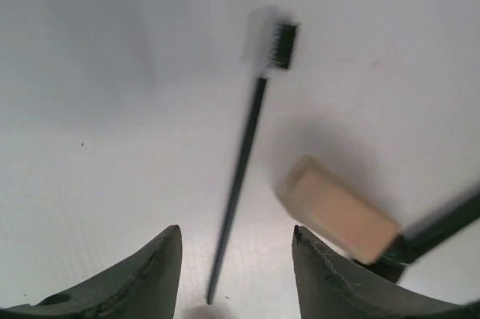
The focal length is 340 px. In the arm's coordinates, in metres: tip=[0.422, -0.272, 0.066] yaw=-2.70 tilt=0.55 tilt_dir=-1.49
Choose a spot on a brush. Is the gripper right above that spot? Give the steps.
Brush: pixel (284, 28)
Going straight down, the gripper lands at: (217, 188)
Error right in the picture ≈ 0.036 m
Error up in the picture ≈ 0.085 m
Picture right, in the arm's axes = (cos(yaw), sin(yaw)) = (cos(-2.70), sin(-2.70)) = (-0.904, -0.427)
Picture up, in the arm's axes = (-sin(yaw), cos(yaw)) = (0.427, -0.904)
Move = error right * picture right + error up * picture up = 0.036 * (-0.904, -0.427) + 0.085 * (0.427, -0.904) = (0.004, -0.092) m
New position = tip + move = (0.422, -0.272) + (0.004, -0.092) = (0.426, -0.364) m
Length of the move = sqrt(0.004^2 + (-0.092)^2) = 0.092 m
Lined up (within 0.02 m)? 0.092 >= 0.02, so no
